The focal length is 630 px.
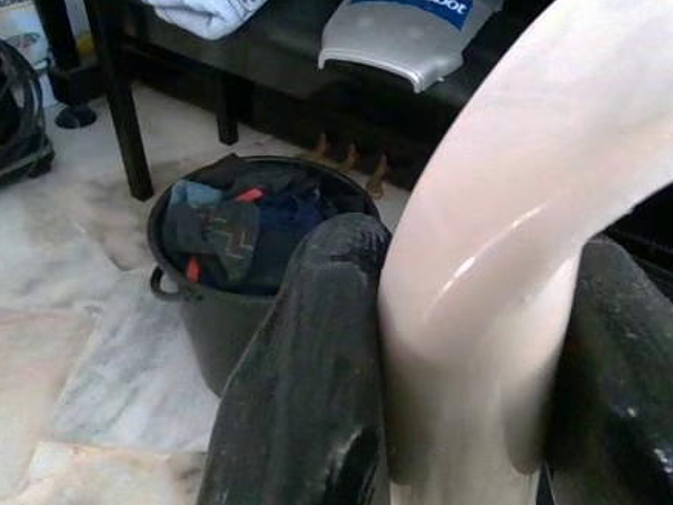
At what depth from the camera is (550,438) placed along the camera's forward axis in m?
0.072

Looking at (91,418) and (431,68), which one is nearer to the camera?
(431,68)

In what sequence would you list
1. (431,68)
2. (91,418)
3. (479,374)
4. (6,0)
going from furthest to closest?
(6,0) > (91,418) > (431,68) > (479,374)

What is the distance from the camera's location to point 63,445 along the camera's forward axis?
2.815 ft

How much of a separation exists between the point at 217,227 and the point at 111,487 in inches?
14.39

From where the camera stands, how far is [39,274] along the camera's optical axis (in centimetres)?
107.8

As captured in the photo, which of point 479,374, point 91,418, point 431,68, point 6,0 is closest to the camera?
point 479,374

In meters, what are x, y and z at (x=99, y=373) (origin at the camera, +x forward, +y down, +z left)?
(0.938, 0.176, 0.345)

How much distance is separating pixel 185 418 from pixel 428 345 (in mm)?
879

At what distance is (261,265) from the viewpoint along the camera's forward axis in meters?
0.736

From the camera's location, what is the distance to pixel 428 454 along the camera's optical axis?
0.072m

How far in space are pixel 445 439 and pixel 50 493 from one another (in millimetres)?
879

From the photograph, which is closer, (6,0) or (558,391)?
(558,391)

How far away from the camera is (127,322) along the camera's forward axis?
1006mm

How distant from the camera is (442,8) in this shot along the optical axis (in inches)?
28.23

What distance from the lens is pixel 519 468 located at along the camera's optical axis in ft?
0.246

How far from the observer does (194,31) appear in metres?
0.794

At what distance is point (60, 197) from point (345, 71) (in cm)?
76.3

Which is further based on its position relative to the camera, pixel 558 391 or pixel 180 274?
pixel 180 274

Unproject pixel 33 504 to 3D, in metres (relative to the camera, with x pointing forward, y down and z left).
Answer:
(0.805, 0.313, 0.376)

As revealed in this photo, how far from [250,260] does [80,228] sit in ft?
1.856

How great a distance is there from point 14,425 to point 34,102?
62.6 cm

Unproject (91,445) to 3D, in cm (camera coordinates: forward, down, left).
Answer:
(85.8, 25.8, 32.5)
